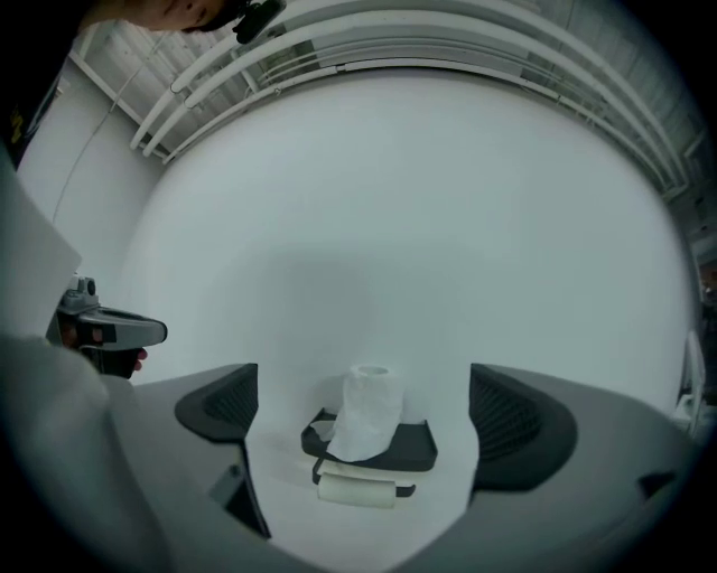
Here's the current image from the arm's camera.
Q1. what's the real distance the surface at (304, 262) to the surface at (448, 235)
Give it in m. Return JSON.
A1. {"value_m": 0.275}

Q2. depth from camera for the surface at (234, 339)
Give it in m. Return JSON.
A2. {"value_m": 0.307}

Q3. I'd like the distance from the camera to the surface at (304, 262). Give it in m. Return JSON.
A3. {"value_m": 0.317}

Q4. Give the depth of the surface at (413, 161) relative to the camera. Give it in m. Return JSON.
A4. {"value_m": 0.333}

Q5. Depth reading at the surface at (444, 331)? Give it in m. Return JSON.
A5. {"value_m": 0.244}

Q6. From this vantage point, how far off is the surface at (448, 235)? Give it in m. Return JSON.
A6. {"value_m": 0.278}

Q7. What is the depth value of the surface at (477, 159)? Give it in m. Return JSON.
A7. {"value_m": 0.307}

